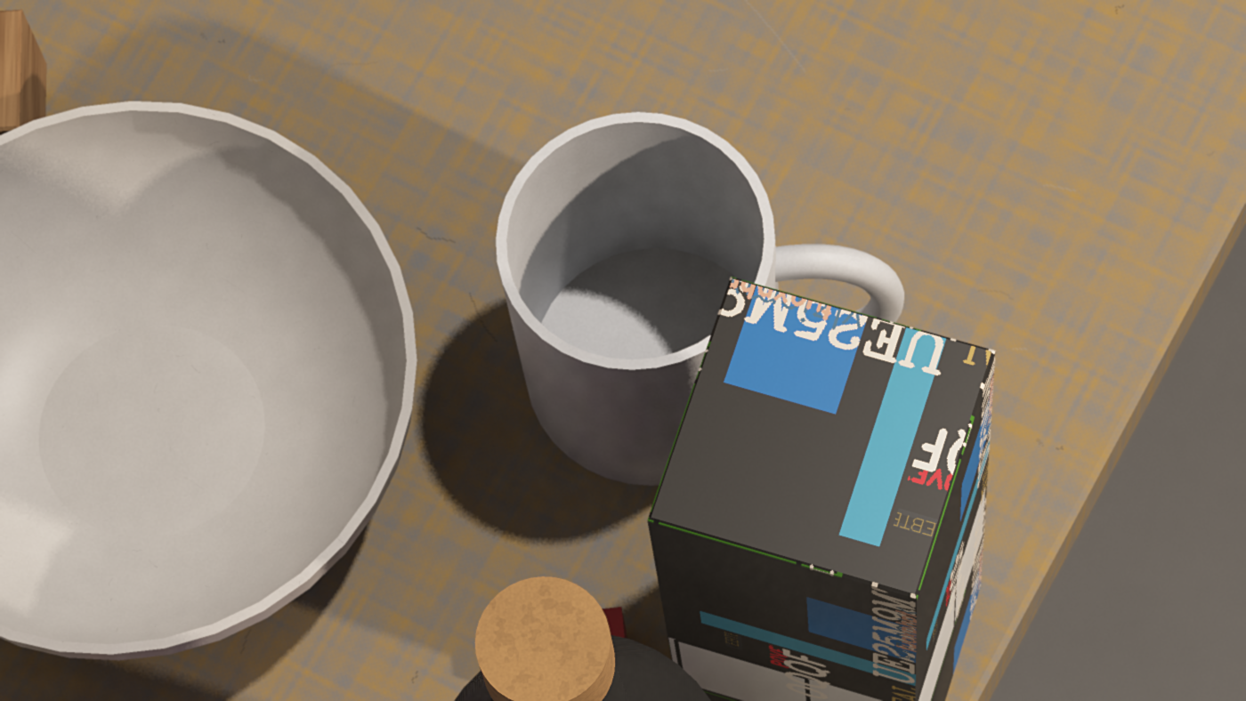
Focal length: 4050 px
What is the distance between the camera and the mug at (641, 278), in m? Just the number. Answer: 1.25
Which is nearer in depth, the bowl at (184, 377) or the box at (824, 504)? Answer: box
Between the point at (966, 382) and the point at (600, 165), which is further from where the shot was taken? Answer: point at (600, 165)
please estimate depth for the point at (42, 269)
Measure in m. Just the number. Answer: 1.25
